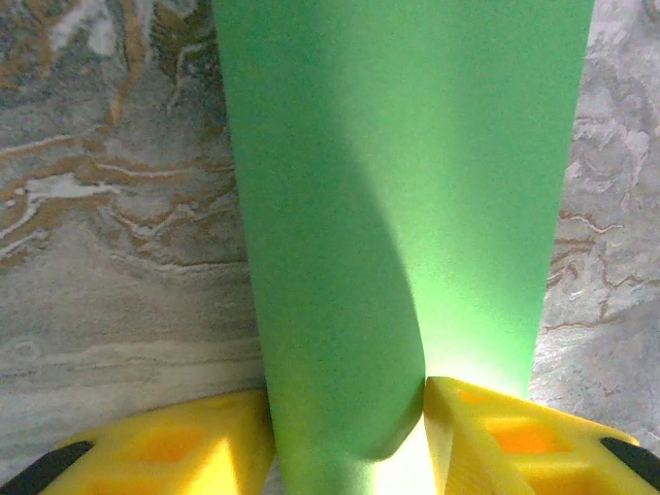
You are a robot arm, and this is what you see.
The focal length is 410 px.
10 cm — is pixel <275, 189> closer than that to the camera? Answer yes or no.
yes

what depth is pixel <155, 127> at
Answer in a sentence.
From the viewpoint of this photo, pixel <155, 127> is 6.2 cm away.

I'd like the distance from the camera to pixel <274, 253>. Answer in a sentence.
Pixel <274, 253> has a depth from the camera of 6.9 cm.

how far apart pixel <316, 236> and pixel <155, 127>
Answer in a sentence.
The straight-line distance between pixel <316, 236> and pixel <155, 127> is 3.0 cm.

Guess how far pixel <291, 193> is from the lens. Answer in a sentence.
The distance from the camera to pixel <291, 193> is 6.6 cm.

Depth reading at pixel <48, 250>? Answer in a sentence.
The picture puts pixel <48, 250> at a depth of 6.1 cm.

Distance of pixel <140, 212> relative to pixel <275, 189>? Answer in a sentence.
The actual distance between pixel <275, 189> and pixel <140, 212> is close to 2.2 cm.

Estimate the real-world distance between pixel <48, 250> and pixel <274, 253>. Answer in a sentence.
The actual distance between pixel <48, 250> and pixel <274, 253> is close to 3.4 cm.

